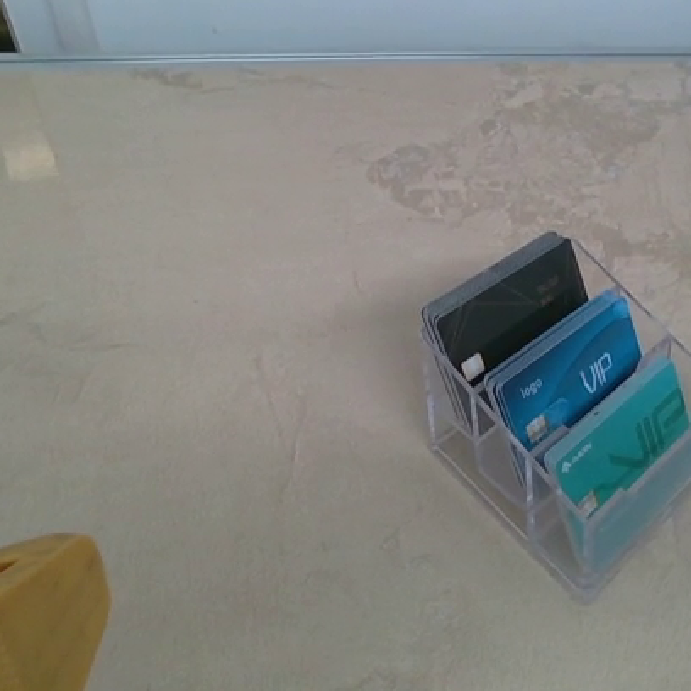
Query: Does pushing the gripper 400 millimeters ahead make its fingertips overshoot the blue card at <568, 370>?
[1] No [2] Yes
Result: 2
Query: Toward the blue card, does the card holder at <583, 546> need to move up or down in the image?
[1] up [2] down
Result: 1
Query: Which way must the card holder at <583, 546> move to be centred horizontally in the photo, right or left?
[1] left [2] right
Result: 1
Query: Looking across the image horizontally, which side of the gripper fingers is the blue card on?
[1] left [2] right
Result: 2
